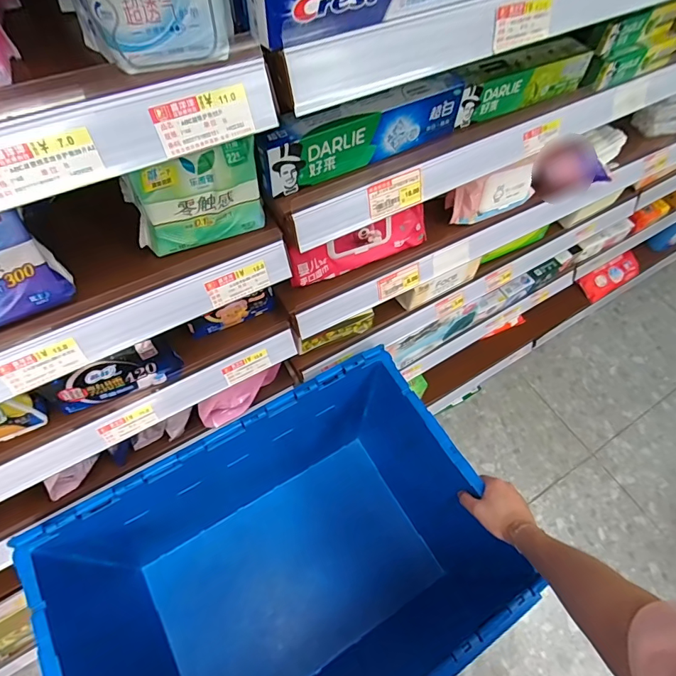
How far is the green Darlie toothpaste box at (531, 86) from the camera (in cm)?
52.4
